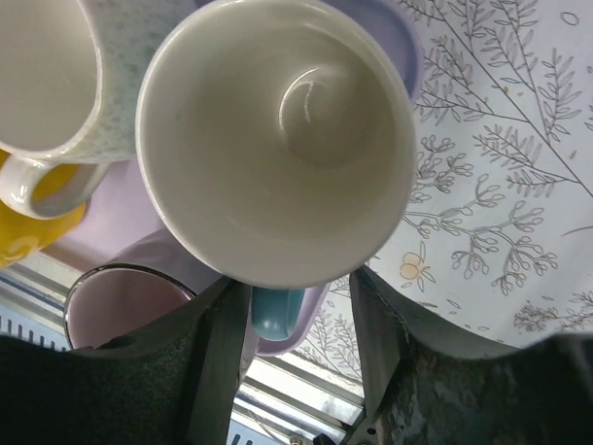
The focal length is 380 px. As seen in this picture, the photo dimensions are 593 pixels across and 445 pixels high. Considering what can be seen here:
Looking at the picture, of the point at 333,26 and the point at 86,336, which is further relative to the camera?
the point at 86,336

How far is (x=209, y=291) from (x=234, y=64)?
77 mm

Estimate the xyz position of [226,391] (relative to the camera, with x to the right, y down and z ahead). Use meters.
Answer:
(-0.018, 0.045, 0.100)

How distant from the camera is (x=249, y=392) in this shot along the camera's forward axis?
11.39 inches

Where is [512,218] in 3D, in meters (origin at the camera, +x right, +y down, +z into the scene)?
(0.113, -0.002, 0.196)

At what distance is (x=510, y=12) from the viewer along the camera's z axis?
16.5cm

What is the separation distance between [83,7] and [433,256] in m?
0.194

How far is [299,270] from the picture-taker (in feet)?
0.396

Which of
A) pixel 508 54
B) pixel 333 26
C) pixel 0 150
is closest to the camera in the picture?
pixel 333 26

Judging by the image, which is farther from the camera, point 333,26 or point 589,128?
point 589,128

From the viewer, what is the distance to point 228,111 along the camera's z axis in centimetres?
14.6

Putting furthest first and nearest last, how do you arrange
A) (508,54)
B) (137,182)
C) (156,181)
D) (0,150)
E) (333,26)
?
1. (137,182)
2. (0,150)
3. (508,54)
4. (156,181)
5. (333,26)

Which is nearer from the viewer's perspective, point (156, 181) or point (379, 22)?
point (156, 181)

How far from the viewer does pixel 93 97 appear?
0.195 meters

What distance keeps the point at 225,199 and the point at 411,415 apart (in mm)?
97

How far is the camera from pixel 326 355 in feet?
0.850

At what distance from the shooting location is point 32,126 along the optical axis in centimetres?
15.7

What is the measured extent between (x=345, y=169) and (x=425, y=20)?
0.078 metres

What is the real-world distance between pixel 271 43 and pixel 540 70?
12.7 centimetres

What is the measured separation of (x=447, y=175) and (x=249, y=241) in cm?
12.0

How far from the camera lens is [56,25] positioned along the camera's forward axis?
7.14 inches

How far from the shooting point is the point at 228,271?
0.396ft

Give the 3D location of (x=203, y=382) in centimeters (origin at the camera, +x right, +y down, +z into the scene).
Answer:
(-1.9, 3.3, 7.8)
